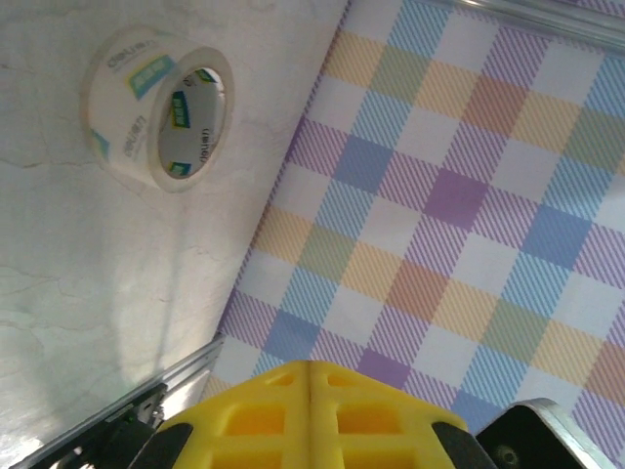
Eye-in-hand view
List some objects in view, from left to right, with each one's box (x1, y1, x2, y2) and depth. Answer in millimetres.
- clear tape roll: [81, 25, 233, 192]; 218 mm
- plaid cloth: [216, 0, 625, 461]; 681 mm

